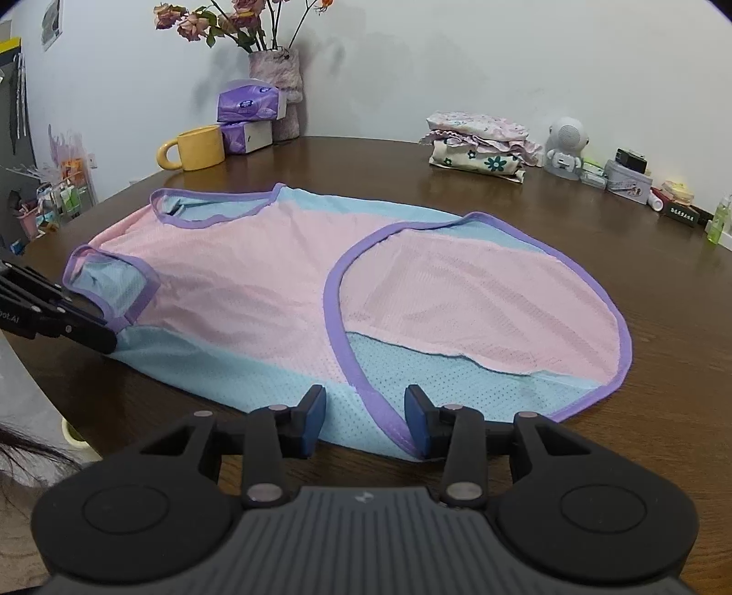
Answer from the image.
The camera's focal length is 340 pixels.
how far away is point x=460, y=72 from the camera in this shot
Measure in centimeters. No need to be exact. 61 cm
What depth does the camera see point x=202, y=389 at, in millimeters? 182 mm
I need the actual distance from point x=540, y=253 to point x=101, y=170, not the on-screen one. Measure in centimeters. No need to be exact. 187 cm
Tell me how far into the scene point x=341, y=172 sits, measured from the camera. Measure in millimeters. 513 mm
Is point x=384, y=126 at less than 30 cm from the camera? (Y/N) N
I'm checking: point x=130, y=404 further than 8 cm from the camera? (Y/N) Y
